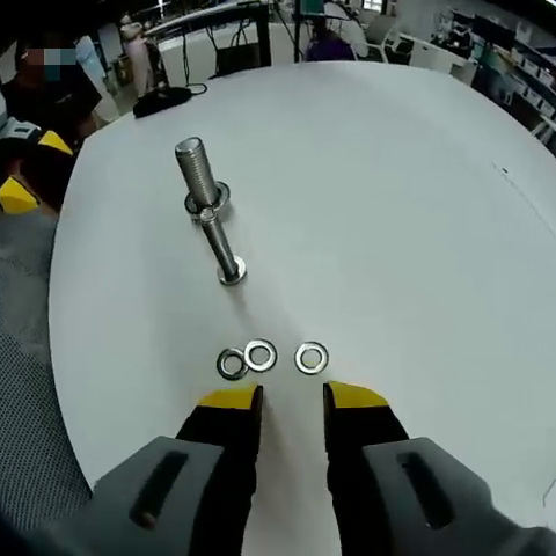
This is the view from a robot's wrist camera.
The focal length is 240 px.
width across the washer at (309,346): 2.0 centimeters
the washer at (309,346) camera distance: 14.0 centimeters
